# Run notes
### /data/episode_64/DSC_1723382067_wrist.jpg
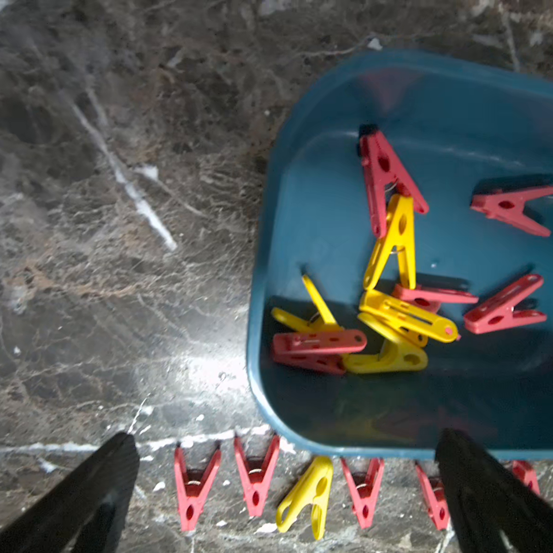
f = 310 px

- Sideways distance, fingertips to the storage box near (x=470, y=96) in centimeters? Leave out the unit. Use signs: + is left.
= -8.1
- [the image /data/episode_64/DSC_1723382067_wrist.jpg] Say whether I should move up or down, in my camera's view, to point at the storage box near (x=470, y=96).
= up
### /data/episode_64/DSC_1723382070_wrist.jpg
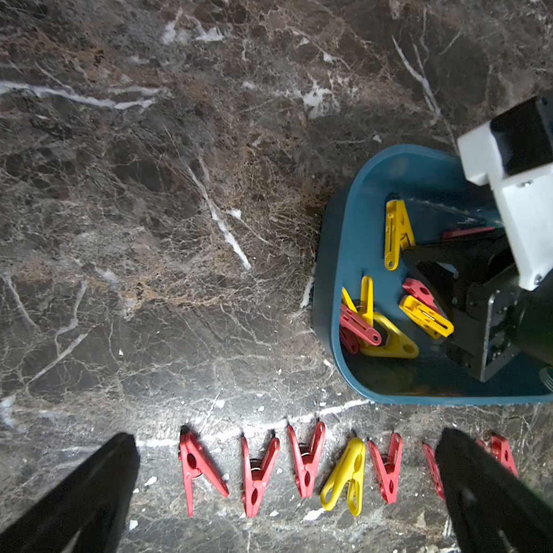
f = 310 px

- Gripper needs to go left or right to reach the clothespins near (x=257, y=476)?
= left
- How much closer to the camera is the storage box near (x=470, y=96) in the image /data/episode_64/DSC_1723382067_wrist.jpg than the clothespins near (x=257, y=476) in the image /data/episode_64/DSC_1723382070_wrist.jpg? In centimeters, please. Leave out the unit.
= 11.1
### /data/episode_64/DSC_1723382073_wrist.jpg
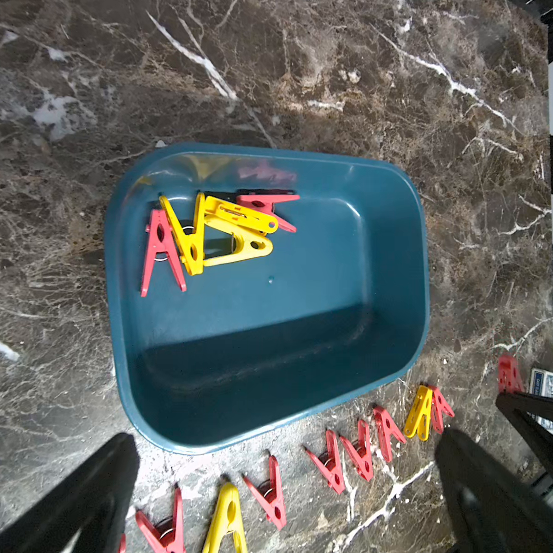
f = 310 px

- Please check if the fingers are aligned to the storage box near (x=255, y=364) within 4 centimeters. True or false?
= false
